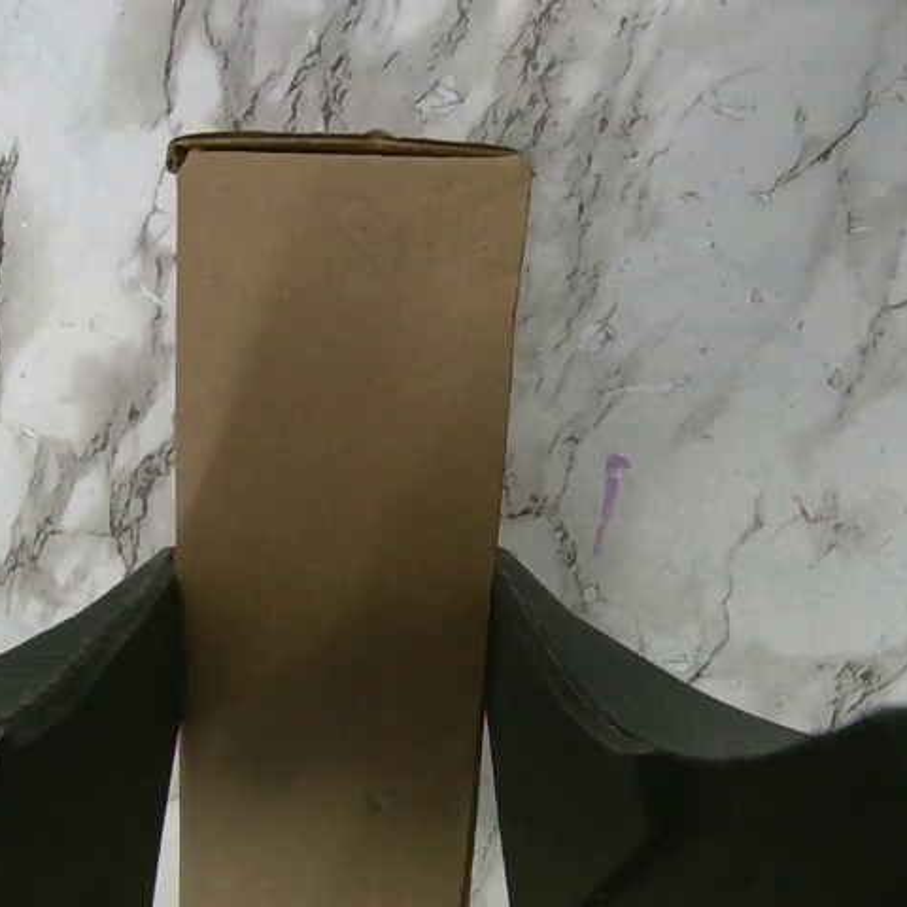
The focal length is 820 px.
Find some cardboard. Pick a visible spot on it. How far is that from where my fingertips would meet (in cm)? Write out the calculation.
Where the fingertips would meet: at (334, 566), depth ≈ 14.9 cm
Cardboard: at (346, 231), depth ≈ 11.5 cm
Forward = object depth - fingertip depth = 11.5 - 14.9 = -3.4 cm
Right of the fingertips ≈ 0.3 cm
Down from the fingertips ≈ -5.1 cm
Straight-line distance = sqrt(forward^2 + right^2 + down^2) = sqrt((-3.4)^2 + 0.3^2 + (-5.1)^2) = 6.1 cm
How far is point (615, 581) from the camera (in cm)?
21.4
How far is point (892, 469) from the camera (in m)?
0.194
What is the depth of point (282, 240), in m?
0.116
